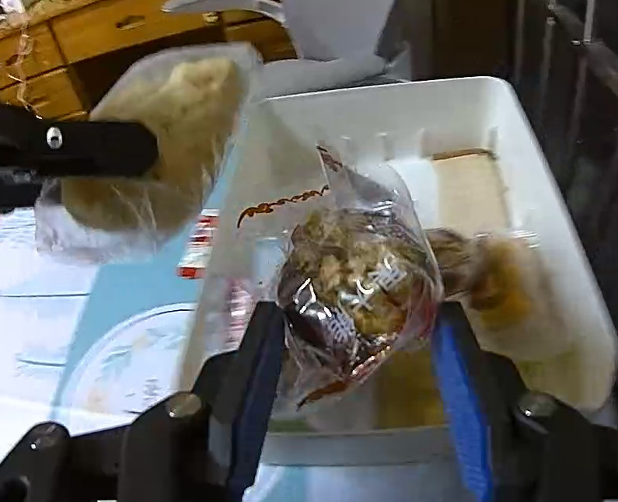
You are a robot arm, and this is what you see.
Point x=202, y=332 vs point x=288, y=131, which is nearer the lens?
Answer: point x=202, y=332
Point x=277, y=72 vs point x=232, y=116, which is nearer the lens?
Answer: point x=232, y=116
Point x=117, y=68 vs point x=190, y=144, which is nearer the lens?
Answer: point x=190, y=144
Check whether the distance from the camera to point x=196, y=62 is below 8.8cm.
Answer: no
